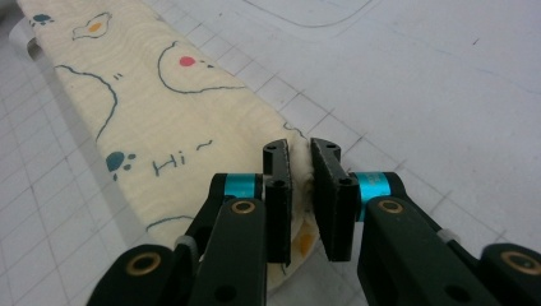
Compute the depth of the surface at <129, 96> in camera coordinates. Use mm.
About 160 millimetres from the camera.
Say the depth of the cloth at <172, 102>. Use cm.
Depth: 14.8 centimetres.
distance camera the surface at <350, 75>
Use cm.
I'd say 13.6 centimetres.
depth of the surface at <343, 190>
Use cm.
Looks like 7.3 centimetres.
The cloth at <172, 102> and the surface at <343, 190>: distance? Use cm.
Straight line: 11.0 centimetres.
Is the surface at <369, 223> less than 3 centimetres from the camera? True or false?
False
